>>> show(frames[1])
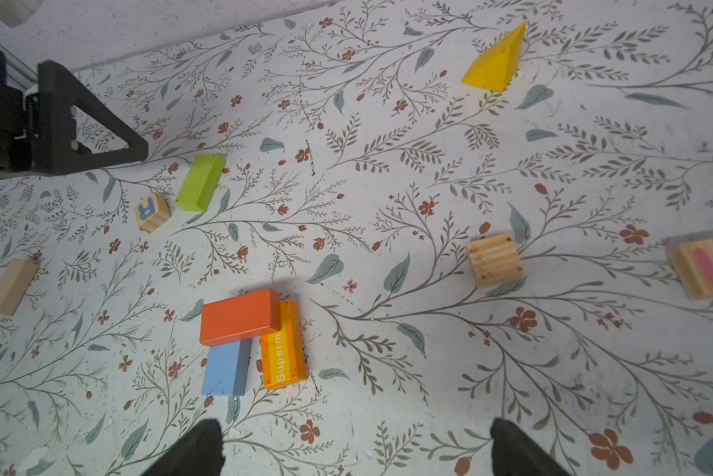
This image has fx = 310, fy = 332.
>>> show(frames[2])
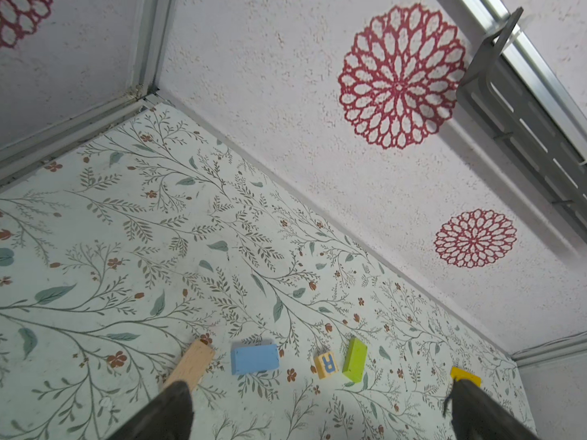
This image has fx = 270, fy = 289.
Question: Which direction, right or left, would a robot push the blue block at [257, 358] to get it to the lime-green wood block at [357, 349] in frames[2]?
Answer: right

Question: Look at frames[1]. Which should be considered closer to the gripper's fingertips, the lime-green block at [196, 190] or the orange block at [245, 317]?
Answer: orange block

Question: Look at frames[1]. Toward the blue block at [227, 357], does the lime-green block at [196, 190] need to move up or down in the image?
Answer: down

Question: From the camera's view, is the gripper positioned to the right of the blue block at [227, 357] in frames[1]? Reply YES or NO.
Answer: YES

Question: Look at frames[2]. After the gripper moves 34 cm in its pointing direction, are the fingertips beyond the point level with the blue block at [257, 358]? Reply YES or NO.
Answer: YES

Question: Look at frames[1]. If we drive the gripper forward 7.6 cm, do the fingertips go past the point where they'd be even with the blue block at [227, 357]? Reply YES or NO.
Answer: NO

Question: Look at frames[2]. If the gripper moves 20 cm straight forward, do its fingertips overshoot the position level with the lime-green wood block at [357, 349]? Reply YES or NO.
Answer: NO

